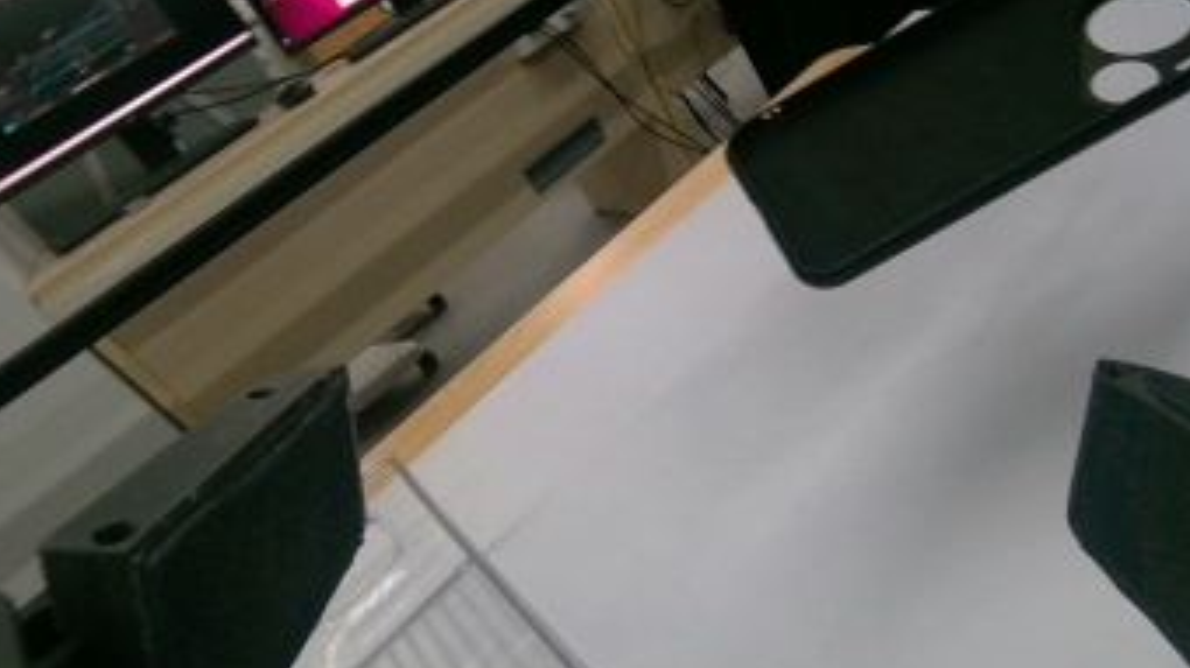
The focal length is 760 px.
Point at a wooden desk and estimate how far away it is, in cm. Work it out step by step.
Location: (323, 260)
Edges: (315, 98), (444, 281)
Size in pixels = sqrt((444 - 315)^2 + (281 - 98)^2) = 224 px
True size ≈ 42.1 cm
Distance from the camera = focal length * true size / size in pixels = 760 * 42.1 / 224 = 142.8 cm
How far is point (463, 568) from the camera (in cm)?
37.4
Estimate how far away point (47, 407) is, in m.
1.203
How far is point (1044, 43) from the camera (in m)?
0.249
